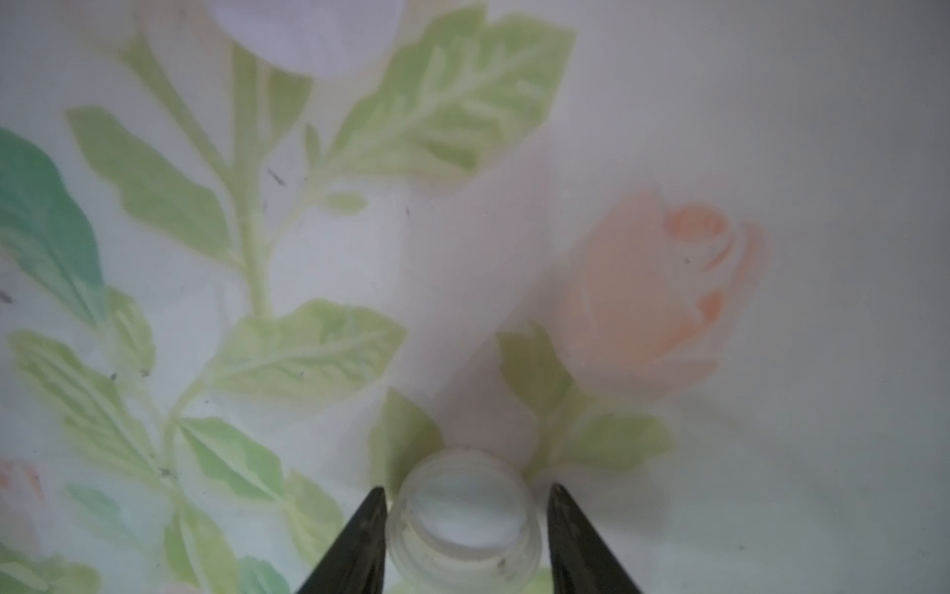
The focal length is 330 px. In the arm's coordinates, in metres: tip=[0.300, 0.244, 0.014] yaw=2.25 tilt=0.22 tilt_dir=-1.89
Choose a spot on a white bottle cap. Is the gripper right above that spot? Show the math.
White bottle cap: pixel (464, 516)
Spot straight below the gripper: (468, 498)
Gap right in the image ~ -0.002 m
Gap up in the image ~ -0.005 m
Image right, in the arm's axes = (cos(yaw), sin(yaw)) = (cos(2.25), sin(2.25)) = (-0.628, 0.778)
Image up, in the arm's axes = (-sin(yaw), cos(yaw)) = (-0.778, -0.628)
Move = gap right * image right + gap up * image up = -0.002 * (-0.628, 0.778) + (-0.005) * (-0.778, -0.628) = (0.005, 0.002) m
Goal = tip + move = (0.300, 0.244) + (0.005, 0.002) = (0.305, 0.246) m
Distance to move = sqrt(0.005**2 + 0.002**2) = 0.005 m
Lined up (within 0.02 m)? 0.005 < 0.02, so yes
